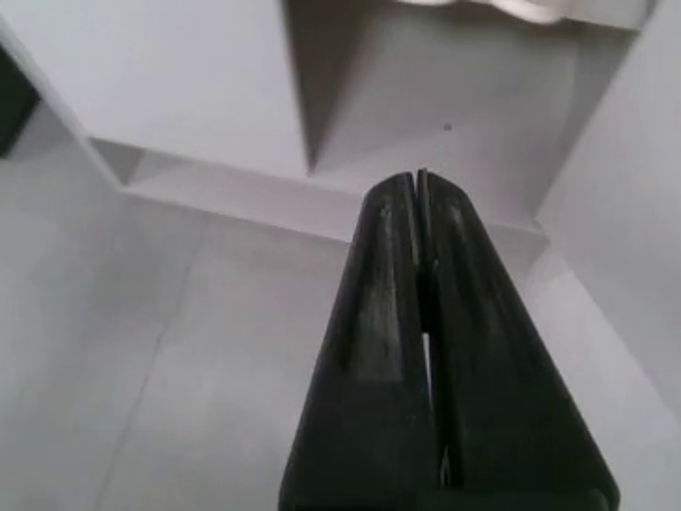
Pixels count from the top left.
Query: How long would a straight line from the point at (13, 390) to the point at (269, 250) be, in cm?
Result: 36.8 cm
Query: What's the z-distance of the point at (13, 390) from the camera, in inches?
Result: 31.6 in
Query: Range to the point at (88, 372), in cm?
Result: 80.3 cm
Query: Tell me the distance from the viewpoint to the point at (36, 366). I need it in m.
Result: 0.811 m
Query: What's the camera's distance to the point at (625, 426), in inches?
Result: 27.9 in
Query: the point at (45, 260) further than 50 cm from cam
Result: yes
